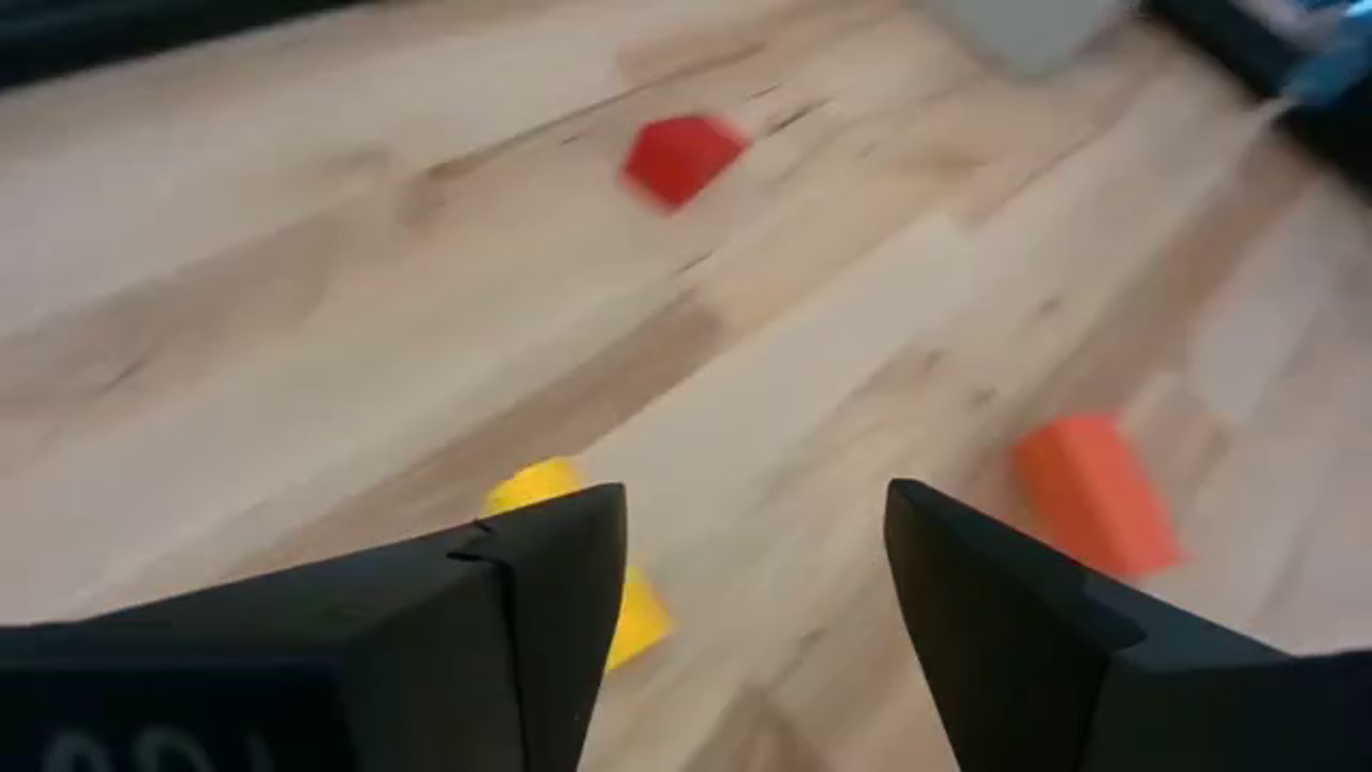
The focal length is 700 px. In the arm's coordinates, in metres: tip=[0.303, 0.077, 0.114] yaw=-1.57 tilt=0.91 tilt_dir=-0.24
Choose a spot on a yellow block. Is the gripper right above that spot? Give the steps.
Yellow block: pixel (549, 479)
Spot straight below the gripper: (610, 648)
Gap right in the image ≈ -0.026 m
Gap up in the image ≈ 0.042 m
Image right, in the arm's axes = (cos(yaw), sin(yaw)) = (cos(-1.57), sin(-1.57)) = (0.001, -1.000)
Image up, in the arm's axes = (-sin(yaw), cos(yaw)) = (1.000, 0.001)
Move = gap right · image right + gap up · image up = -0.026 · (0.001, -1.000) + 0.042 · (1.000, 0.001) = (0.042, 0.026) m
New position = tip + move = (0.303, 0.077) + (0.042, 0.026) = (0.345, 0.103) m
Distance to move = √(0.042² + 0.026²) = 0.049 m
Lined up (within 0.02 m)? 0.049 ≥ 0.02, so no
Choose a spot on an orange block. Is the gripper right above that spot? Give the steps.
Orange block: pixel (1079, 470)
Spot straight below the gripper: (610, 648)
Gap right in the image ≈ 0.165 m
Gap up in the image ≈ 0.066 m
Image right, in the arm's axes = (cos(yaw), sin(yaw)) = (cos(-1.57), sin(-1.57)) = (0.001, -1.000)
Image up, in the arm's axes = (-sin(yaw), cos(yaw)) = (1.000, 0.001)
Move = gap right · image right + gap up · image up = 0.165 · (0.001, -1.000) + 0.066 · (1.000, 0.001) = (0.066, -0.165) m
New position = tip + move = (0.303, 0.077) + (0.066, -0.165) = (0.369, -0.088) m
Distance to move = √(0.066² + (-0.165)²) = 0.178 m
Lined up (within 0.02 m)? 0.178 ≥ 0.02, so no
